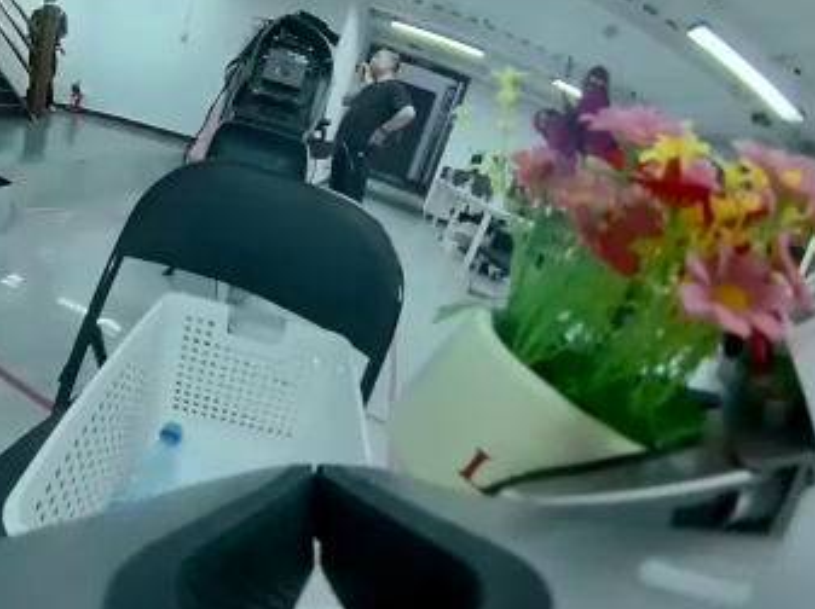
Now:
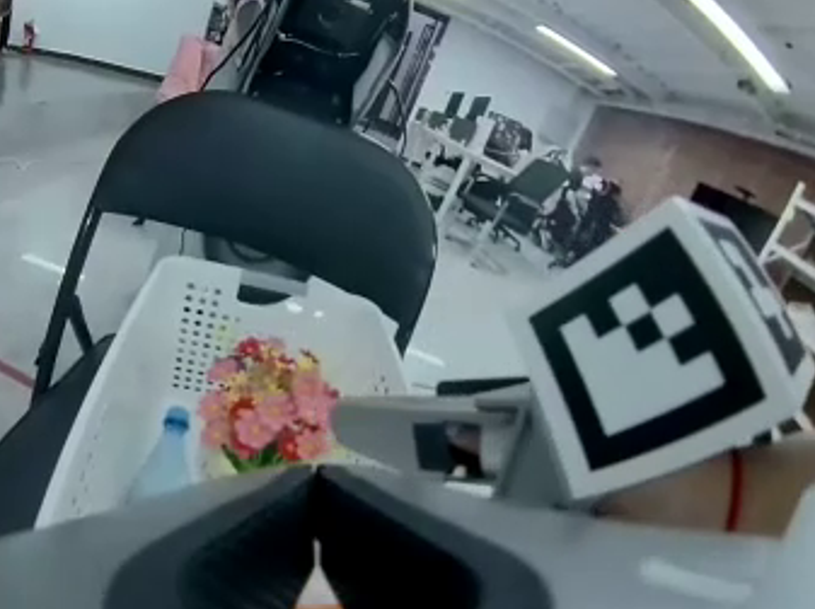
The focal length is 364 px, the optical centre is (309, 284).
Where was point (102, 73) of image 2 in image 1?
[141, 134]
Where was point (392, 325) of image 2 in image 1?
[362, 358]
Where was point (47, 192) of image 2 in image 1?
[83, 240]
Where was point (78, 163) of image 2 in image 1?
[113, 216]
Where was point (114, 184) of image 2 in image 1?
[134, 232]
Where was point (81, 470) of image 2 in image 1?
[74, 436]
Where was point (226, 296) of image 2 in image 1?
[218, 328]
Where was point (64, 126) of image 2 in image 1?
[103, 182]
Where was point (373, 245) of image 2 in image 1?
[344, 287]
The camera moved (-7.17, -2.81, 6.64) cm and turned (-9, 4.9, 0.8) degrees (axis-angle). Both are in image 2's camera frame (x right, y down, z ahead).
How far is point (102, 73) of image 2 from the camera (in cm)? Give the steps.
Same point in image 1: (141, 134)
Lens distortion: too large to triangulate
Estimated depth ≈ 349.9 cm
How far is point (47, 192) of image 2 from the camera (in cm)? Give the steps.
Same point in image 1: (83, 240)
Lens distortion: too large to triangulate
Estimated depth ≈ 158.8 cm
